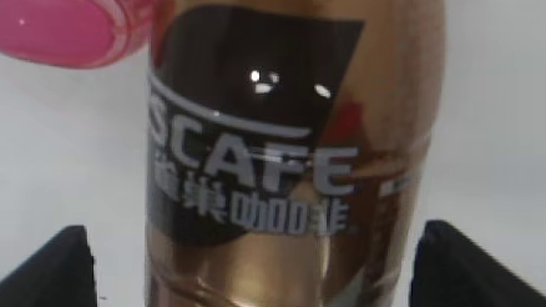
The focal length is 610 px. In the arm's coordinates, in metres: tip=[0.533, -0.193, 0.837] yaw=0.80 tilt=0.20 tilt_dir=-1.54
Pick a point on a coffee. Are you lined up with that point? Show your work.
Coffee: at (284, 124)
Where the gripper would land: (249, 241)
Error right in the picture: about 0.006 m
Error up in the picture: about 0.031 m
Picture right, in the arm's axes = (cos(yaw), sin(yaw)) = (cos(0.80), sin(0.80)) = (0.697, 0.717)
Picture up, in the arm's axes = (-sin(yaw), cos(yaw)) = (-0.717, 0.697)
Move = error right * picture right + error up * picture up = 0.006 * (0.697, 0.717) + 0.031 * (-0.717, 0.697) = (-0.018, 0.026) m
Goal = tip + move = (0.533, -0.193) + (-0.018, 0.026) = (0.515, -0.167) m
Length of the move = sqrt((-0.018)^2 + 0.026^2) = 0.032 m
Lined up (within 0.02 m)? 0.032 >= 0.02, so no
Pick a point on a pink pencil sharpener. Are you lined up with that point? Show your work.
Pink pencil sharpener: at (60, 5)
Where the gripper would land: (249, 241)
Error right in the picture: about -0.038 m
Error up in the picture: about 0.039 m
Picture right, in the arm's axes = (cos(yaw), sin(yaw)) = (cos(0.80), sin(0.80)) = (0.697, 0.717)
Picture up, in the arm's axes = (-sin(yaw), cos(yaw)) = (-0.717, 0.697)
Move = error right * picture right + error up * picture up = -0.038 * (0.697, 0.717) + 0.039 * (-0.717, 0.697) = (-0.054, 0.000) m
Goal = tip + move = (0.533, -0.193) + (-0.054, 0.000) = (0.479, -0.193) m
Length of the move = sqrt((-0.054)^2 + 0.000^2) = 0.054 m
Lined up (within 0.02 m)? 0.054 >= 0.02, so no
